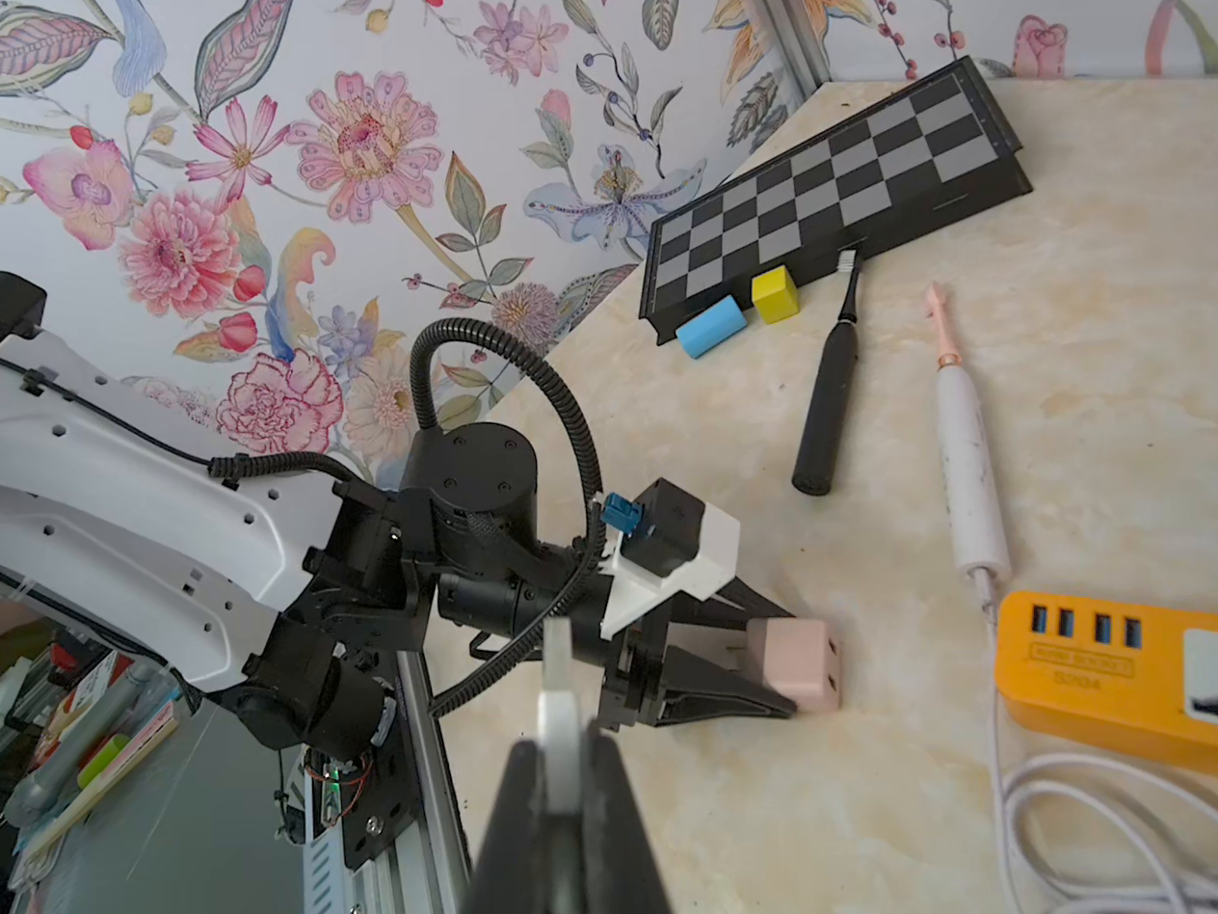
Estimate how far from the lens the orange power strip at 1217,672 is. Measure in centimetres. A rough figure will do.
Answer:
24 cm
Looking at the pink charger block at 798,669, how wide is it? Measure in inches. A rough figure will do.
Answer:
2 in
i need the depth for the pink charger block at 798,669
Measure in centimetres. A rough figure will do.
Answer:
34 cm
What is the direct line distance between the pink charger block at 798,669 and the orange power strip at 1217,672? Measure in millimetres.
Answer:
161 mm
